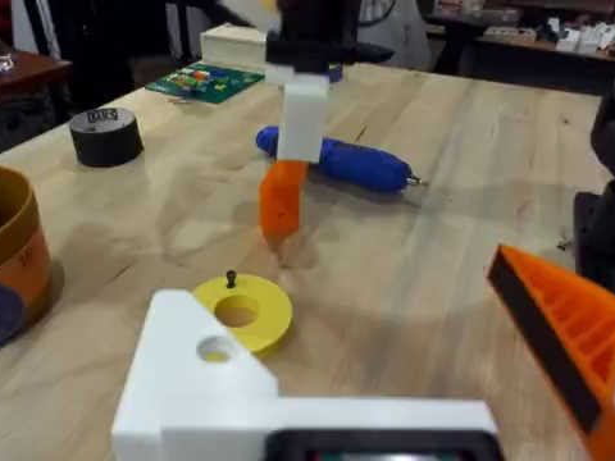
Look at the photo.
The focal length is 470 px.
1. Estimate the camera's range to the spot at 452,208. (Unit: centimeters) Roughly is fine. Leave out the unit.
54
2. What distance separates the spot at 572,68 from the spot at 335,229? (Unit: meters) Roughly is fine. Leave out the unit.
1.51
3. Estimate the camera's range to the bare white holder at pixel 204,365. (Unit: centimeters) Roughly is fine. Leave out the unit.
13
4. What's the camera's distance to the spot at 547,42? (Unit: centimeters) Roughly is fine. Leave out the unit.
161
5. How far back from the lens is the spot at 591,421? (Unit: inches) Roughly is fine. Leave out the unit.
6
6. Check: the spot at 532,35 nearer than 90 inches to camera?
Yes
